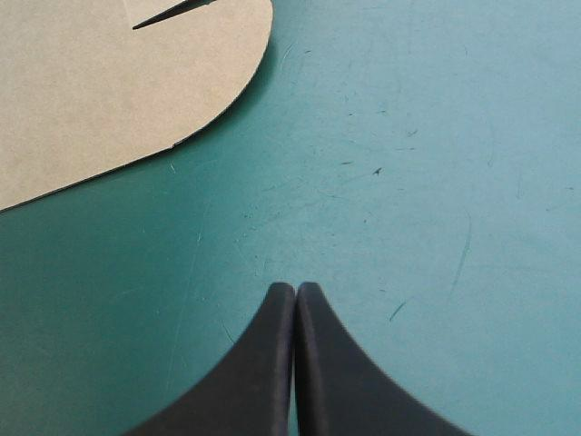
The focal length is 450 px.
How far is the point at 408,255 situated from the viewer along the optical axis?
0.233 meters

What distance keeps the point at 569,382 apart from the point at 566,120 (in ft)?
0.471

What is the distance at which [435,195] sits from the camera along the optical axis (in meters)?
0.247

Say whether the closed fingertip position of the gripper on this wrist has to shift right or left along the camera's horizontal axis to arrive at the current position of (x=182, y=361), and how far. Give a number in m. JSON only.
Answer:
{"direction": "left", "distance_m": 0.053}

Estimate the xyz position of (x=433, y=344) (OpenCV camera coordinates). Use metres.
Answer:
(0.068, 0.070, 0.214)

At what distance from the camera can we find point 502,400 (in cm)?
20.2

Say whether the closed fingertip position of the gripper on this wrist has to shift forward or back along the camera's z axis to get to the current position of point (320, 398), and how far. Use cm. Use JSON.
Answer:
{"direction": "back", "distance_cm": 5.3}

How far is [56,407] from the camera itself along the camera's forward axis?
21.6 cm

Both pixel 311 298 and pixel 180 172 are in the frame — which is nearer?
pixel 311 298

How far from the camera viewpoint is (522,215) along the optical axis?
238mm

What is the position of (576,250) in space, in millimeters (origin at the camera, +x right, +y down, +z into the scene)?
(144, 27, 227)

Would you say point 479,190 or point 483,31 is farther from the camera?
point 483,31

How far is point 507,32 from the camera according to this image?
291mm

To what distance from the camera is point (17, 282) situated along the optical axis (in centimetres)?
24.4

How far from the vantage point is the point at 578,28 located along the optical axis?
0.943 ft

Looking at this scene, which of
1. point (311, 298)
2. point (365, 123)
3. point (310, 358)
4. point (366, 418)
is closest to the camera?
point (366, 418)

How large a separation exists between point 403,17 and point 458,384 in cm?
22.7

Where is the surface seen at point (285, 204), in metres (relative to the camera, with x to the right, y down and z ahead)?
(-0.002, 0.004, 0.251)

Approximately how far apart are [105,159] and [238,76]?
0.318 ft

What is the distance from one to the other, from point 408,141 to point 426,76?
4.9 cm

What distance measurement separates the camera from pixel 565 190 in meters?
0.242

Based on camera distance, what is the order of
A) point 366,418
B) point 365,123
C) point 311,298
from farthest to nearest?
point 365,123 → point 311,298 → point 366,418

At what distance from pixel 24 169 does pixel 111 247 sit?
7.9 centimetres

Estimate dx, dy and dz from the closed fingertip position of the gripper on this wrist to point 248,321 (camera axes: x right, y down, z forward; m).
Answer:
(-0.022, 0.030, 0.103)

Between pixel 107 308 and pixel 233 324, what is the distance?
2.65 inches

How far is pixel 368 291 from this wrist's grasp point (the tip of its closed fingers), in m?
0.113

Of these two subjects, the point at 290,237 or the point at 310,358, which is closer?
the point at 310,358
